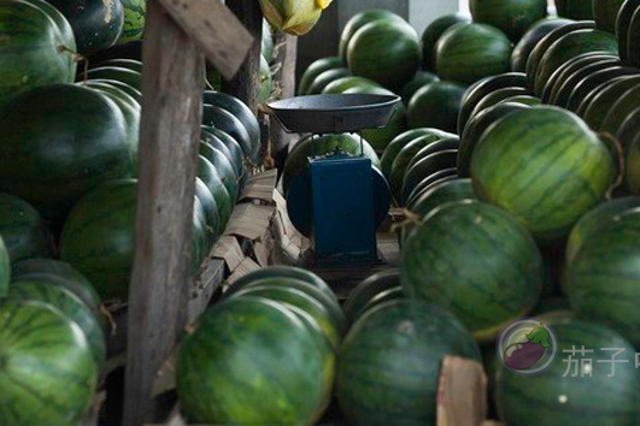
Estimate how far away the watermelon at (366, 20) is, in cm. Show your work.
Opposite edges: (338, 55), (398, 14)
Actual span ≈ 37.2 cm
Apparent span = sqrt((398 - 338)^2 + (55 - 14)^2) = 73 px
Focal length ≈ 1210 px
Depth = focal length * actual span / apparent span = 1210 * 37.2 / 73 = 616.6 cm
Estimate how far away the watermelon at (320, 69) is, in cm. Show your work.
Opposite edges: (296, 92), (341, 58)
Actual span ≈ 30.2 cm
Apparent span = sqrt((341 - 296)^2 + (92 - 58)^2) = 56 px
Depth = focal length * actual span / apparent span = 1210 * 30.2 / 56 = 652.5 cm
